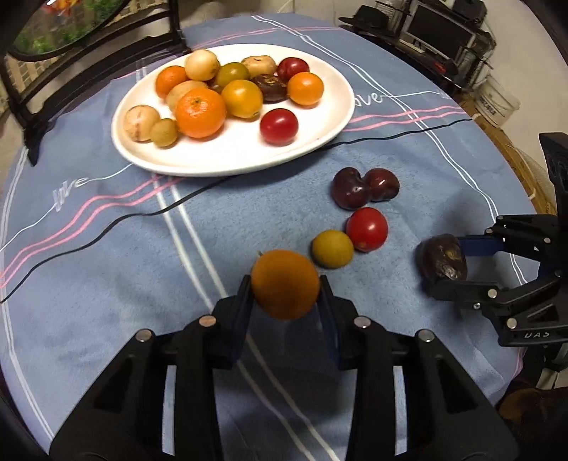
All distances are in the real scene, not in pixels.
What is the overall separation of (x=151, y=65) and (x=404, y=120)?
439mm

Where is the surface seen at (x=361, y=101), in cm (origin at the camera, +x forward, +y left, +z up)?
(23.3, -10.0, 15.8)

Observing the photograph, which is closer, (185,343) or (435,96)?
(185,343)

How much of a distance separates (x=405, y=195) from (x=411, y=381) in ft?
0.54

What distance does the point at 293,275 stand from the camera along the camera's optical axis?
102mm

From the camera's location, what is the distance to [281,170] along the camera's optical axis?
175 millimetres

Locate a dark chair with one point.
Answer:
(92, 65)

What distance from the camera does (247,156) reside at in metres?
0.17

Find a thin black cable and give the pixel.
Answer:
(107,228)

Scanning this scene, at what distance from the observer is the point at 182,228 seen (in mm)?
147

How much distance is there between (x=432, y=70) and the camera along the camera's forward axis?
0.60 m

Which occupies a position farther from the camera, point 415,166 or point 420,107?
point 420,107

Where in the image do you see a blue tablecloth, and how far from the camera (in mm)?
[142,266], 130 mm

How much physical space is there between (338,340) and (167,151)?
18.9 cm

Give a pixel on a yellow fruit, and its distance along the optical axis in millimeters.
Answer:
(332, 248), 134 millimeters

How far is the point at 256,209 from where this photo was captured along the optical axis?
16.0 cm

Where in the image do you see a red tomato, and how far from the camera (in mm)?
(367, 229), 137 mm

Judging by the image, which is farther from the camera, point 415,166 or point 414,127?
point 414,127

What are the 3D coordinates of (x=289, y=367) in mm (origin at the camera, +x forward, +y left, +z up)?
(115, -4, -89)

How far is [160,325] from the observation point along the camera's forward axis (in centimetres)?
11.6

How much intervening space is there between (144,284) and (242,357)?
8.3 centimetres

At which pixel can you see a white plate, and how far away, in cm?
(228, 159), 16.9 cm

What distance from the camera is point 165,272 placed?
0.430 ft
